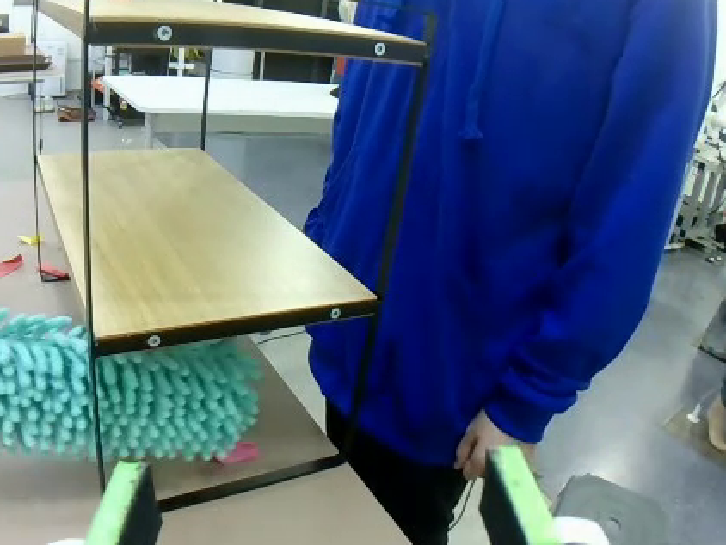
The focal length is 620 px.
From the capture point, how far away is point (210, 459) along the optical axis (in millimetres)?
484

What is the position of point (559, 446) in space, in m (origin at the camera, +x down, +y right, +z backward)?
(0.564, 0.660, -1.922)

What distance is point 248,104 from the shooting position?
1.936 m

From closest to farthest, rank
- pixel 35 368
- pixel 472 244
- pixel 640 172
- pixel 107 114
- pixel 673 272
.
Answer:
1. pixel 35 368
2. pixel 640 172
3. pixel 472 244
4. pixel 673 272
5. pixel 107 114

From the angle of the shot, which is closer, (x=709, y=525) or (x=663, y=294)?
(x=709, y=525)

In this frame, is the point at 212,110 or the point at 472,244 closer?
the point at 472,244

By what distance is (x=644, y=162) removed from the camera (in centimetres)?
45.1

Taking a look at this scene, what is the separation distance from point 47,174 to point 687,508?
1953 millimetres

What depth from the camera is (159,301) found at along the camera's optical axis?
386 mm

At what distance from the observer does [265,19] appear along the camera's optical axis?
0.330 metres

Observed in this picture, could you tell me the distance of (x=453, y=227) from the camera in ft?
1.765

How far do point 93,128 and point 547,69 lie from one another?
507.3cm

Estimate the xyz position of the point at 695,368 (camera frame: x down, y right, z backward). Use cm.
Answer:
(42.7, 155.2, -256.2)

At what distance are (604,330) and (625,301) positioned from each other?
0.100 feet

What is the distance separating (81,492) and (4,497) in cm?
6.3

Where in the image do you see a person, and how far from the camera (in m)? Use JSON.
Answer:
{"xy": [534, 157], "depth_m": 0.490}

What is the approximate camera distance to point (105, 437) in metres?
0.393

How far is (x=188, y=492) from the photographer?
44.0 cm
